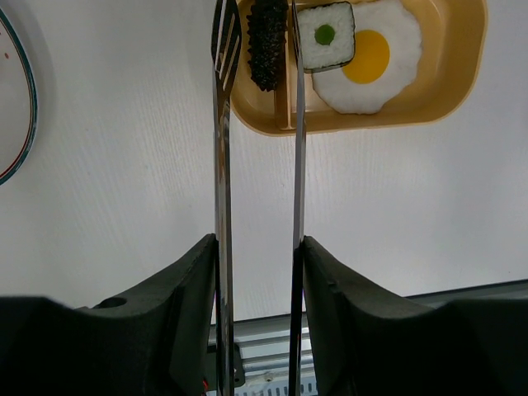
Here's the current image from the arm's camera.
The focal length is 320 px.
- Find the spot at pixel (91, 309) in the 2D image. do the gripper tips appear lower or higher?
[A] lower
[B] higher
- [B]
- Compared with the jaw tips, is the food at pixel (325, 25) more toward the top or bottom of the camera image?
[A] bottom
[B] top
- [B]
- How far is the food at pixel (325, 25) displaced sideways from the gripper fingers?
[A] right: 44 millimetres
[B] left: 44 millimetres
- [A]
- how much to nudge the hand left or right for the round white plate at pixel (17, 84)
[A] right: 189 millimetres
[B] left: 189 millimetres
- [B]
